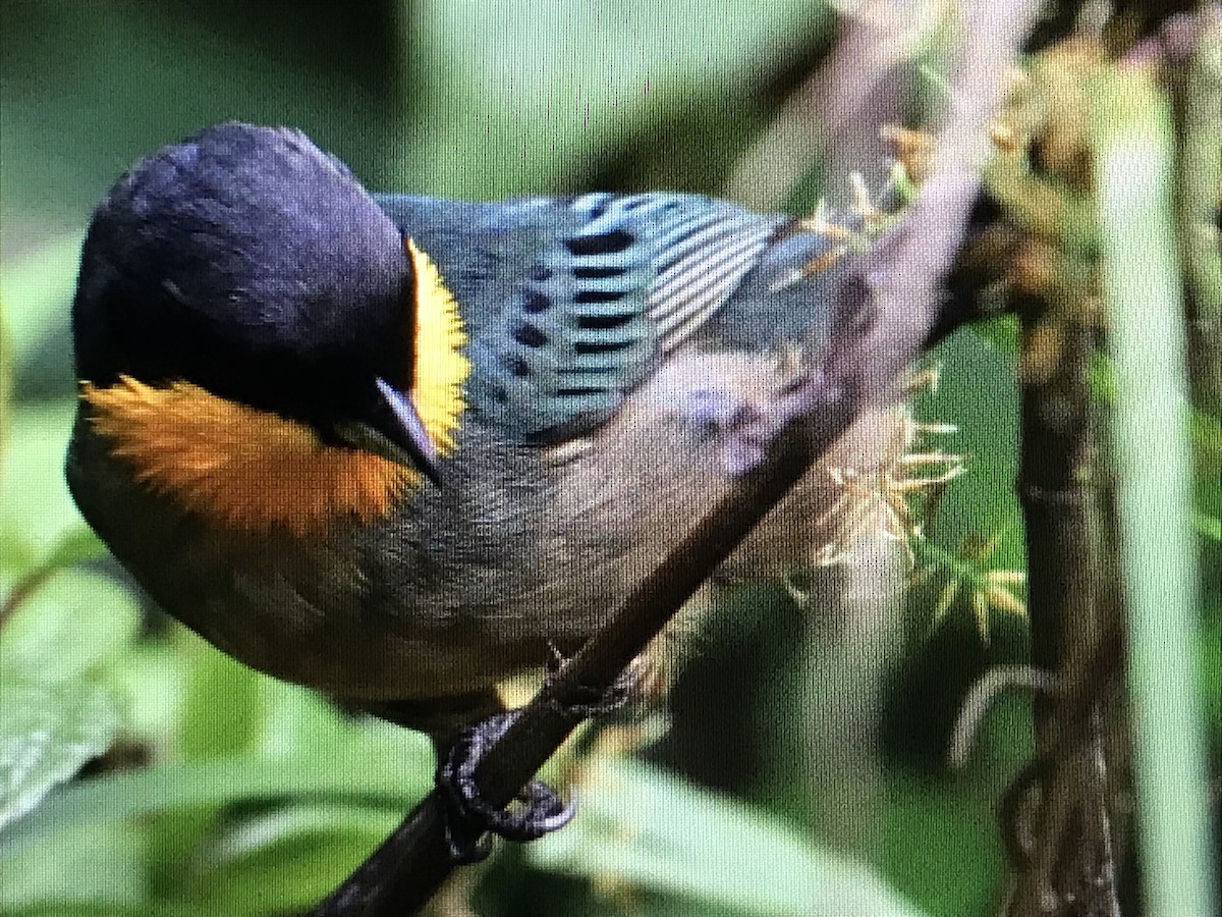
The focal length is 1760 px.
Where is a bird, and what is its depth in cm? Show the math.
Position in the image: (420, 410)
Edge pixels: (77, 410), (859, 446)
Span in pixels = √((859 − 77)² + (446 − 410)²) = 783 px
True span ≈ 7.2 cm
Distance = focal length × true span ÷ span in pixels = 1760 × 7.2 ÷ 783 = 16.2 cm
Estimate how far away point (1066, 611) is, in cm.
15.3
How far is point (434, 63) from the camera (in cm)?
17.5
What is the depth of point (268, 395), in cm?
15.1
